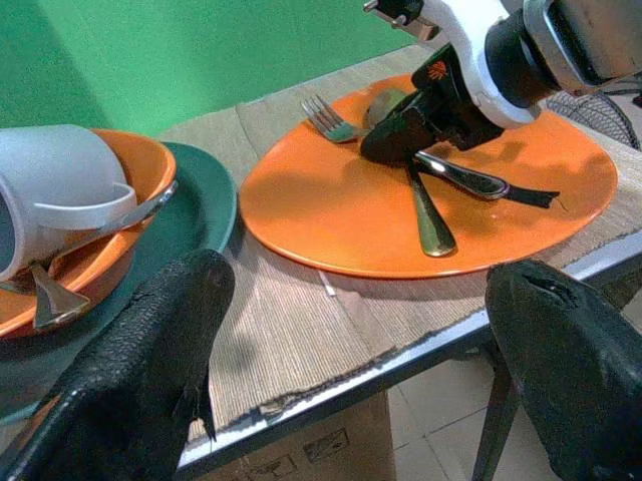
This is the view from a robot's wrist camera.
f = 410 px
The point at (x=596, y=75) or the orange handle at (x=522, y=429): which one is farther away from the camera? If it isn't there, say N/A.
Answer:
N/A
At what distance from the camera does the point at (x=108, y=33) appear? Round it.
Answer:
Approx. 35 cm
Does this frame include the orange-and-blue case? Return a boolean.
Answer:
False
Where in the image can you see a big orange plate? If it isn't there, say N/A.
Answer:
(x=330, y=199)
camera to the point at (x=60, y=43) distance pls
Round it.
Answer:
Approx. 34 cm
